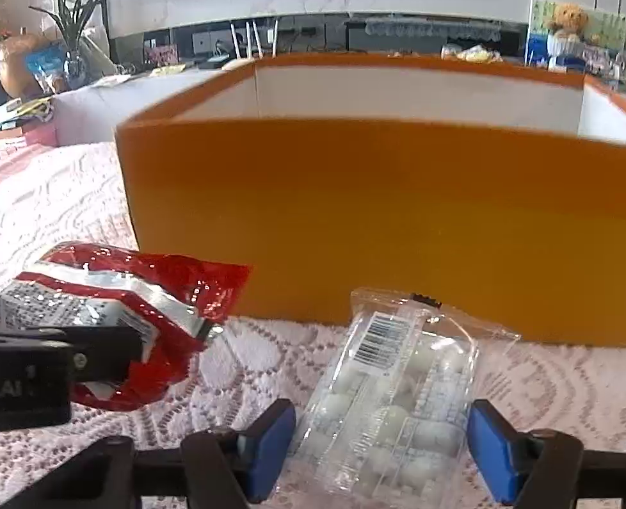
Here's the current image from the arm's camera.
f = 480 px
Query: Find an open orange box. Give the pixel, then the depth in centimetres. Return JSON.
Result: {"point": [408, 223], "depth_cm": 21}
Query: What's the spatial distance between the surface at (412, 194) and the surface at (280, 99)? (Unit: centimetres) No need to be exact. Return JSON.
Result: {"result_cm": 24}
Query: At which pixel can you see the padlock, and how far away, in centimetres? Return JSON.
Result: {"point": null, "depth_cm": null}
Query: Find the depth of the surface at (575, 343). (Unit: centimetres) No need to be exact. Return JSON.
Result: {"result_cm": 23}
